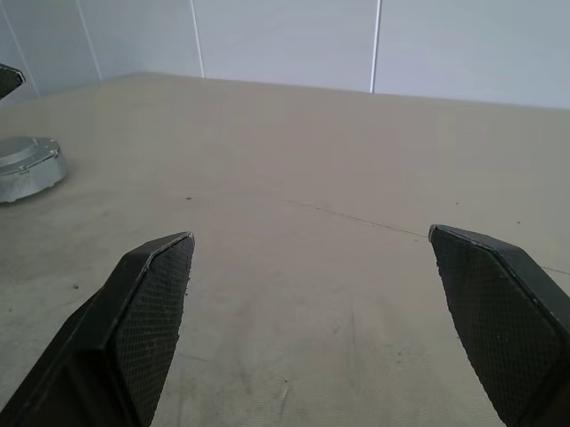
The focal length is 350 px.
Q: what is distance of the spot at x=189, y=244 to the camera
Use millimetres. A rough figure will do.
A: 100 millimetres.
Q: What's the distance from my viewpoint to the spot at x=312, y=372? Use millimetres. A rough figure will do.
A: 176 millimetres.
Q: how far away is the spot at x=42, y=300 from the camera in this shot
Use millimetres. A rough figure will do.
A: 230 millimetres.
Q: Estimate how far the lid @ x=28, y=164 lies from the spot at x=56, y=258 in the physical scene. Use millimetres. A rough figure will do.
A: 128 millimetres.
